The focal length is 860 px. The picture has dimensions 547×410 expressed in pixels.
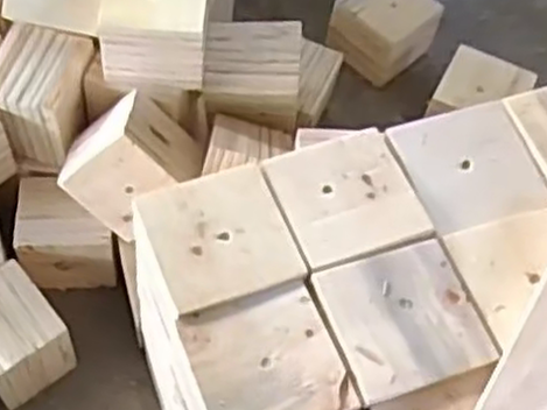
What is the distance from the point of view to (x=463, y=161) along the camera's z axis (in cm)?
62.6

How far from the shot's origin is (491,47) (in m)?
1.119

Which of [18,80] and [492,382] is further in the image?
[18,80]

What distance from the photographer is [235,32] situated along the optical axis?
2.736 ft

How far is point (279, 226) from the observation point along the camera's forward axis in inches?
22.68

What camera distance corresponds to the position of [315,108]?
0.923m

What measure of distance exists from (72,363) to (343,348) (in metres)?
0.370

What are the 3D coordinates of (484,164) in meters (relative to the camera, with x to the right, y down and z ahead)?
(0.149, -0.028, 0.625)

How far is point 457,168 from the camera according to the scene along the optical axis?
622 mm

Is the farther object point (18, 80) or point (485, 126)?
point (18, 80)

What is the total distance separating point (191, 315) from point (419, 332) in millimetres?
143

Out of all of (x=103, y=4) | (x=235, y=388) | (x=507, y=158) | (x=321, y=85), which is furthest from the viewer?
(x=321, y=85)

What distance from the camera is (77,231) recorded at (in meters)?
0.816

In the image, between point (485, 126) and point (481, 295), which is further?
point (485, 126)

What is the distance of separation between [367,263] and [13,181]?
42.1cm

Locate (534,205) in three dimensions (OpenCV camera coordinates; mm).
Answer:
(179, 1, 611)

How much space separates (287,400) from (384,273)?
0.108 m

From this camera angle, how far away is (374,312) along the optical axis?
1.808 feet

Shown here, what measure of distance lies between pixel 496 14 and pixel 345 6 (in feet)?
0.787

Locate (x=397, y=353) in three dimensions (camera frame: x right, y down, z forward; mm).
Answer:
(76, 92, 537)

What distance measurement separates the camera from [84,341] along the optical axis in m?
0.838

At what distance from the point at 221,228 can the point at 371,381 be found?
0.453ft

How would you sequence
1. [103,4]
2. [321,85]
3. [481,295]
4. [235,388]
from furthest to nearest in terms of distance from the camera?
1. [321,85]
2. [103,4]
3. [481,295]
4. [235,388]
